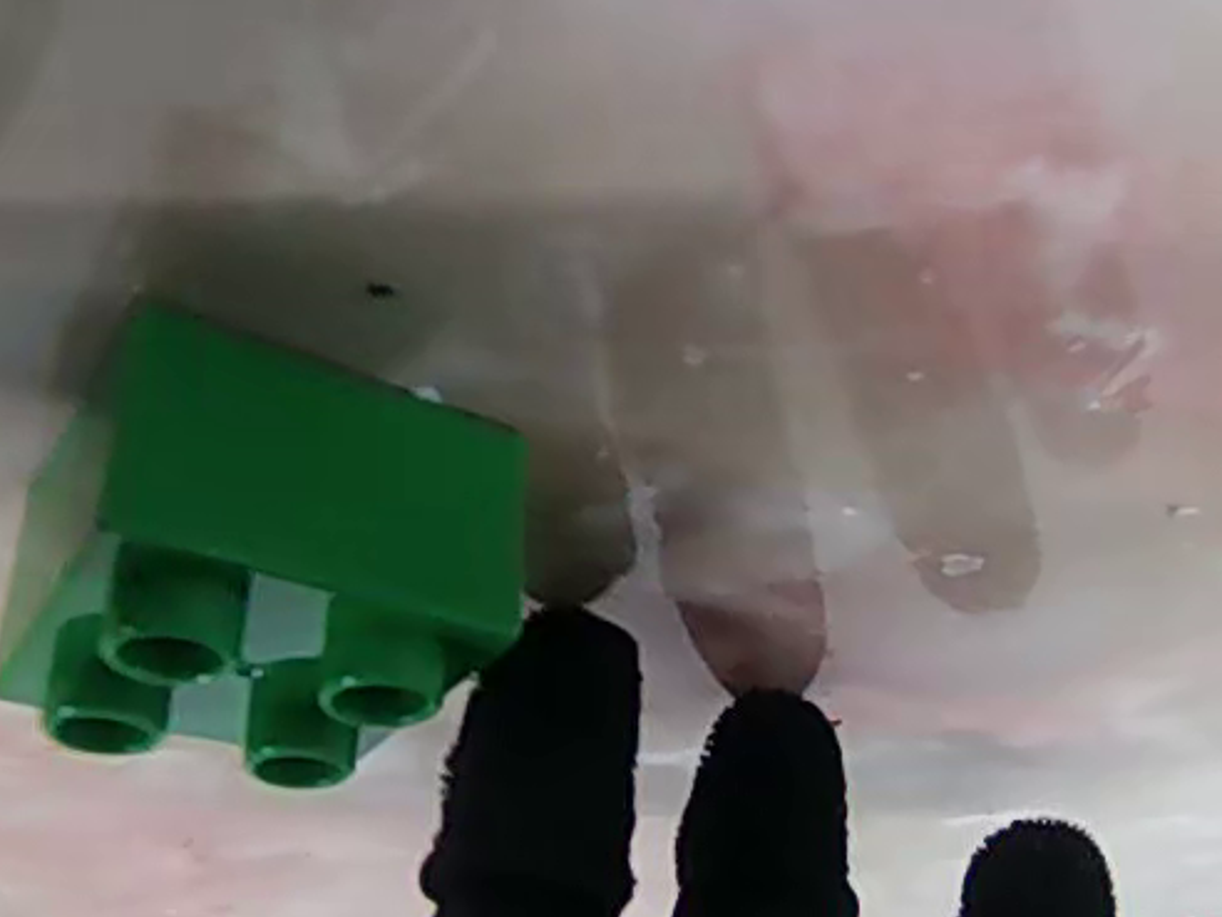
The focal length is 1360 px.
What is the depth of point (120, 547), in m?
0.092
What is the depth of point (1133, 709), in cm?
18.8
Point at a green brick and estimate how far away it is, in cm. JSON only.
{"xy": [264, 592], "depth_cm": 9.9}
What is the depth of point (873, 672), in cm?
17.0
